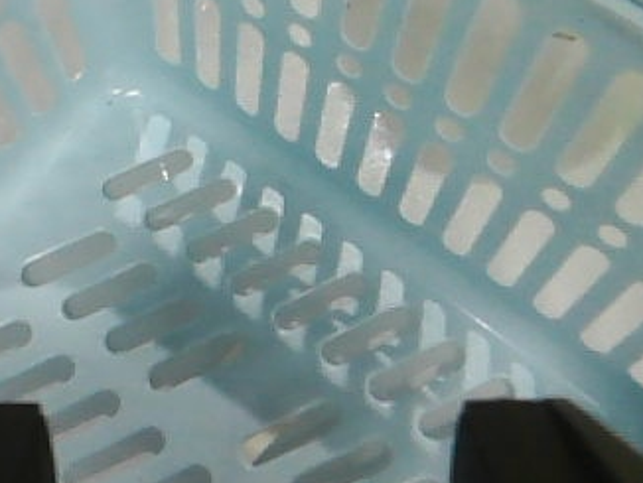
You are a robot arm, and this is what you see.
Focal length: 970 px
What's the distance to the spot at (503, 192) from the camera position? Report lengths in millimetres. 309mm
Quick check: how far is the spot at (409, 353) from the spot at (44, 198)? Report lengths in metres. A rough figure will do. 0.15m
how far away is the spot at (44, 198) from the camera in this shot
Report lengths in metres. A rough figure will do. 0.37m
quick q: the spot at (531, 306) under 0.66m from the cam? Yes
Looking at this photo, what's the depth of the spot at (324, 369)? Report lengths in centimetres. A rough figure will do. 36cm
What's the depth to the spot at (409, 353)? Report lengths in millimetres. 365mm
